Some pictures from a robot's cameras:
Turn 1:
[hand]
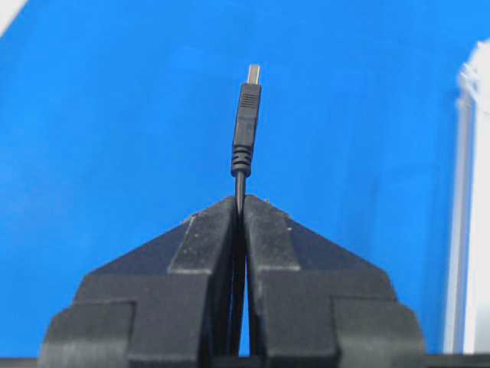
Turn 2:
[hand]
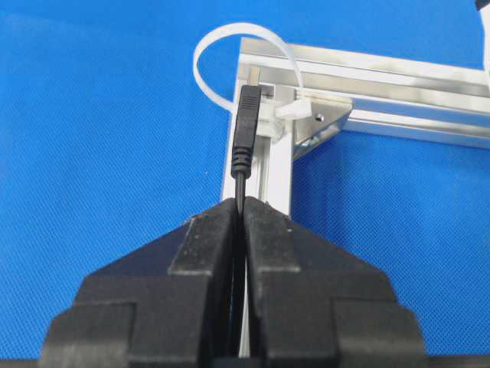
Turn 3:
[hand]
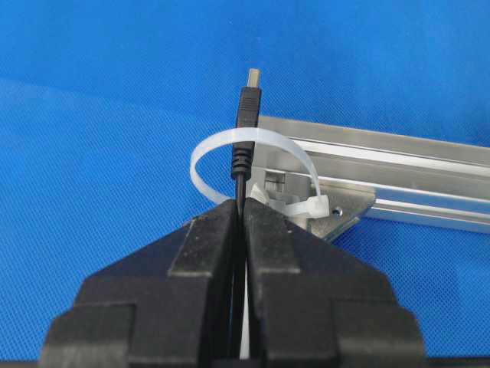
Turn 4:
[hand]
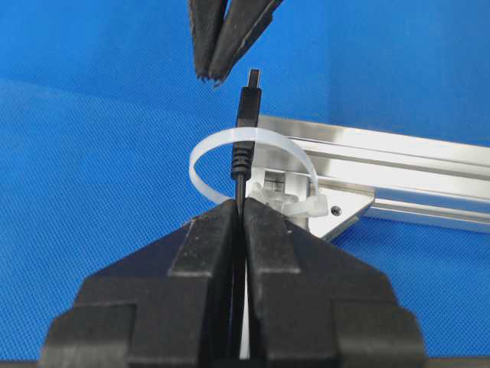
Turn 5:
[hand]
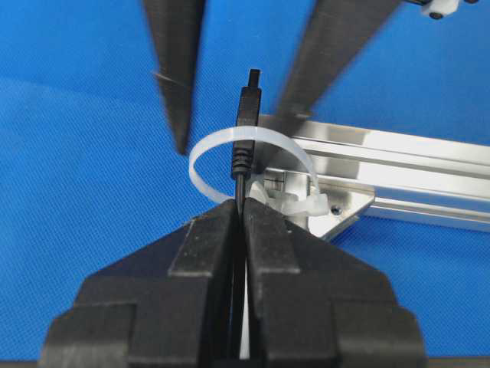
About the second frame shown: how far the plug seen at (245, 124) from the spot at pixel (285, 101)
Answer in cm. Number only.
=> 7.5
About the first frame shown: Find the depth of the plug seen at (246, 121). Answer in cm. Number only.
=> 15.2
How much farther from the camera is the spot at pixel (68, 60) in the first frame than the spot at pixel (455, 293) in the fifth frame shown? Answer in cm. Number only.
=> 9.0
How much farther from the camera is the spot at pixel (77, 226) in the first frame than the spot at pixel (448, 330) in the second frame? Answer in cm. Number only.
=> 3.3
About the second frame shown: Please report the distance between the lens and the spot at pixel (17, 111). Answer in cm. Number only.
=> 24.7
